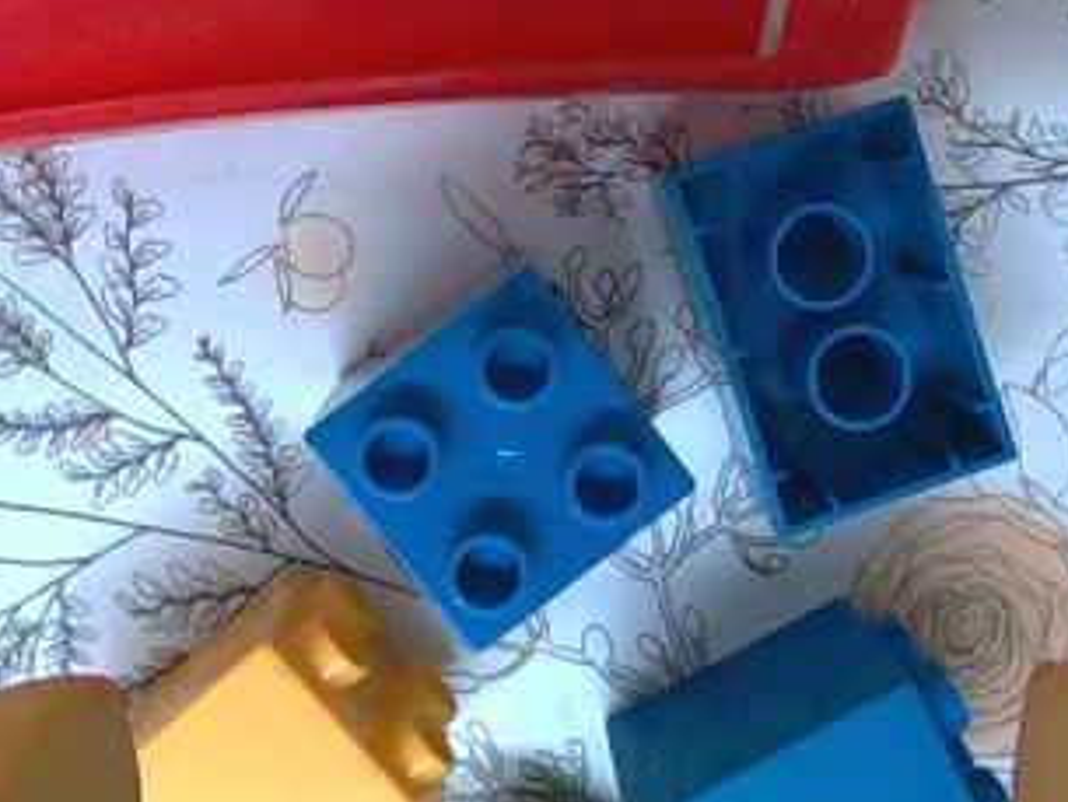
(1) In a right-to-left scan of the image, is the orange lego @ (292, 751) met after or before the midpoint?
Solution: after
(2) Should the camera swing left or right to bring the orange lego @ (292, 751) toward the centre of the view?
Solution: left
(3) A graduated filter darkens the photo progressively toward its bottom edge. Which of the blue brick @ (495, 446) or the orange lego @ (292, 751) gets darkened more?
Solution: the orange lego
